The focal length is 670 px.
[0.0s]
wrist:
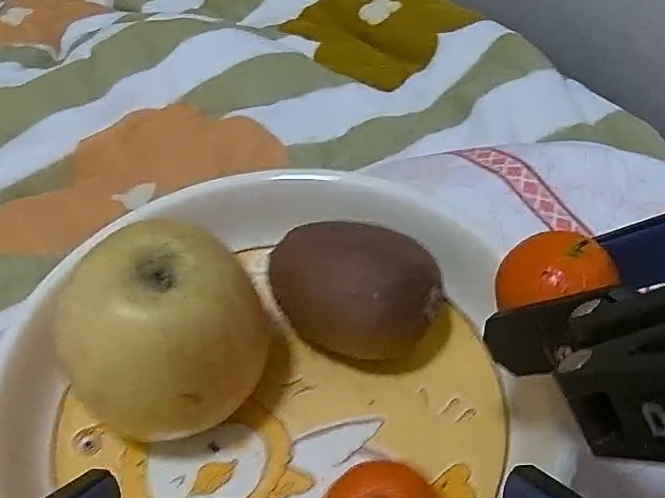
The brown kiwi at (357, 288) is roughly six centimetres across.
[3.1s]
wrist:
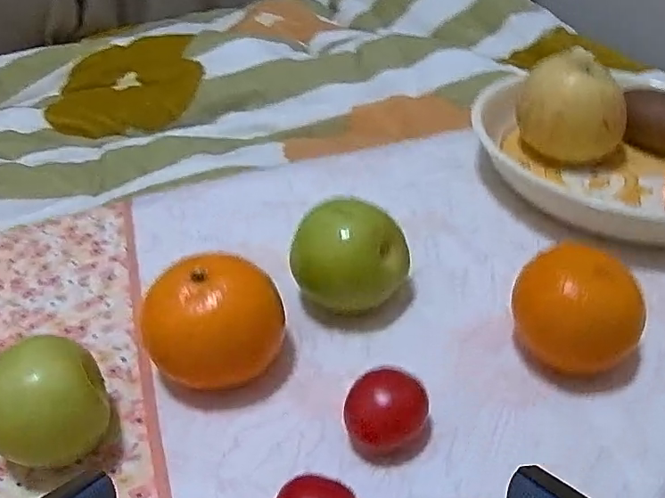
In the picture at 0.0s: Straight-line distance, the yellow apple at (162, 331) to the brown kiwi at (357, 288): seven centimetres.
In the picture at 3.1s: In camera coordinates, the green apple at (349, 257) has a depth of twenty-nine centimetres.
